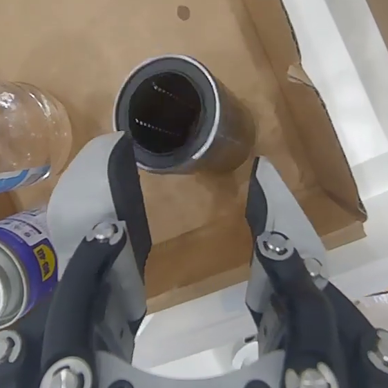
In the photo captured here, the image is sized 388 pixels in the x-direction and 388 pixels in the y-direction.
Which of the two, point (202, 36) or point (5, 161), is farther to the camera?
point (202, 36)

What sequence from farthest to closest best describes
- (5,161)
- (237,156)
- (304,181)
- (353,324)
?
(304,181), (237,156), (5,161), (353,324)

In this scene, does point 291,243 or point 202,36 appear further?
point 202,36

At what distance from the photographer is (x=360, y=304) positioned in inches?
8.56

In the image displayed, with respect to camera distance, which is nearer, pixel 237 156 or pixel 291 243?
pixel 291 243

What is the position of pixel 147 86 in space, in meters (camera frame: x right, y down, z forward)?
(-0.020, -0.047, 0.140)

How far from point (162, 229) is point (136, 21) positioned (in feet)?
0.44

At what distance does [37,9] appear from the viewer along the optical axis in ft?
0.67

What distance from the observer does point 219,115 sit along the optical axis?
12.8 cm

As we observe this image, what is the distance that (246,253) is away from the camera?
6.42 inches

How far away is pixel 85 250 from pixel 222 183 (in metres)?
0.13

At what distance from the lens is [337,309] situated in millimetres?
85

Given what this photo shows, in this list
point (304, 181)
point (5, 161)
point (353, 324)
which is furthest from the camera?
point (304, 181)

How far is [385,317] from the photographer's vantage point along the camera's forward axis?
0.713 feet

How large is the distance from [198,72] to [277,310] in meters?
0.09

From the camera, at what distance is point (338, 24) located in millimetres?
184

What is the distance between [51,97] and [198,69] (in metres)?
0.13

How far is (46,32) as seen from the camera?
206mm

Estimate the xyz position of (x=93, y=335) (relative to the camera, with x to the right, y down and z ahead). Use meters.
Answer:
(-0.022, 0.031, 0.075)

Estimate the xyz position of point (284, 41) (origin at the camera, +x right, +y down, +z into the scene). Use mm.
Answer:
(41, -69, 145)

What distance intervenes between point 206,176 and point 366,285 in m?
0.11

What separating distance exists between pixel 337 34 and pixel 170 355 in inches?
7.49

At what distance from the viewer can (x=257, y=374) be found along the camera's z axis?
6.7 centimetres
